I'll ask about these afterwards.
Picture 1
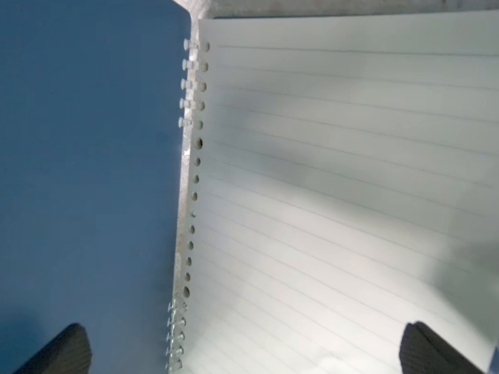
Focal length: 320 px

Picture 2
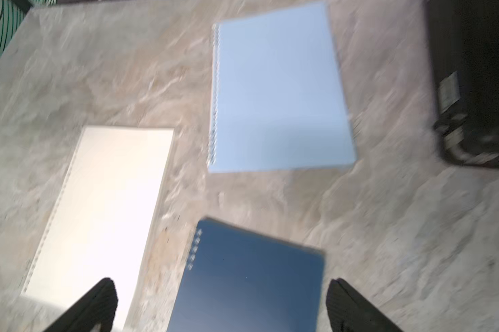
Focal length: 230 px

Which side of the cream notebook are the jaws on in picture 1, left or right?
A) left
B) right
A) left
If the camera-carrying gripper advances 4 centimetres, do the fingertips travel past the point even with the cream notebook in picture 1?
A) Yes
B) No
B) No
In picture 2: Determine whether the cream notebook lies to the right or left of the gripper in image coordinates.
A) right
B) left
B) left
